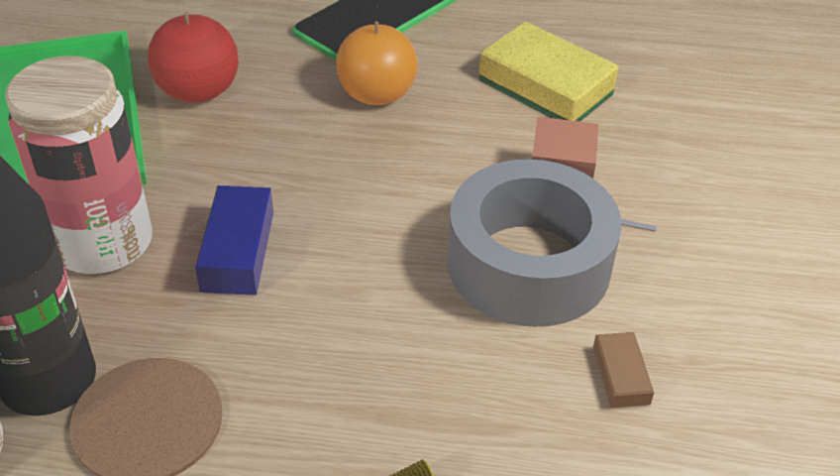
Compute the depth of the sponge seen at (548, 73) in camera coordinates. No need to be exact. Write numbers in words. eighty-four centimetres
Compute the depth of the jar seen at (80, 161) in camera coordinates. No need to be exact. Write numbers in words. sixty-four centimetres
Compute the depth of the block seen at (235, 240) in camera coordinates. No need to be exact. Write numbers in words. seventy centimetres
